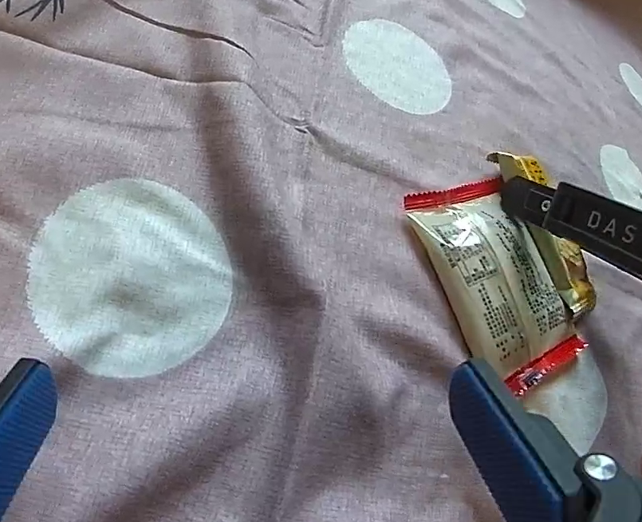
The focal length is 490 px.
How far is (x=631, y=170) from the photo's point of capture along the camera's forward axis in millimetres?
318

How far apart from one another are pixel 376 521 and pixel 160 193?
0.133 m

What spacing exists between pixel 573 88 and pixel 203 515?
1.214 feet

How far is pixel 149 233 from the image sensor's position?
0.508 ft

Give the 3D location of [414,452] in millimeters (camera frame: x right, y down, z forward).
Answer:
(34, 67, 161)

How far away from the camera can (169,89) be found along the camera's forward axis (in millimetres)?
180

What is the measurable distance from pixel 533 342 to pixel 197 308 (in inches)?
5.49

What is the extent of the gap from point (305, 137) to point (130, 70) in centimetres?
7.8

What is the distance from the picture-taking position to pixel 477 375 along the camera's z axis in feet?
0.356

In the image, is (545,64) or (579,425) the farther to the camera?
(545,64)

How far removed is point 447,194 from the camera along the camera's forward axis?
0.215 meters

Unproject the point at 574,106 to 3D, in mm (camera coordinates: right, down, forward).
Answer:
(192, -109, 316)

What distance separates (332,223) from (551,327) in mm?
111

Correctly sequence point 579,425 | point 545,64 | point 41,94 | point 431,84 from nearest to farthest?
1. point 41,94
2. point 579,425
3. point 431,84
4. point 545,64

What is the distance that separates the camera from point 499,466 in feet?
0.298

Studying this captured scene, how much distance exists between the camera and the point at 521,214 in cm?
21.2

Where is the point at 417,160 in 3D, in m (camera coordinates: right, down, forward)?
(0.046, -0.046, 0.224)

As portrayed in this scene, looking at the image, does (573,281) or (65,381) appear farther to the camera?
(573,281)

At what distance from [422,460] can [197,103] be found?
159 mm

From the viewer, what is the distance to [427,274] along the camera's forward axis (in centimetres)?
19.8

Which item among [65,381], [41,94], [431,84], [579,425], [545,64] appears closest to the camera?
[65,381]

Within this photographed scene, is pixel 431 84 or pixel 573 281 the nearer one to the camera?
pixel 573 281

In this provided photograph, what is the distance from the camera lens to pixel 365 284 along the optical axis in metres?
0.183
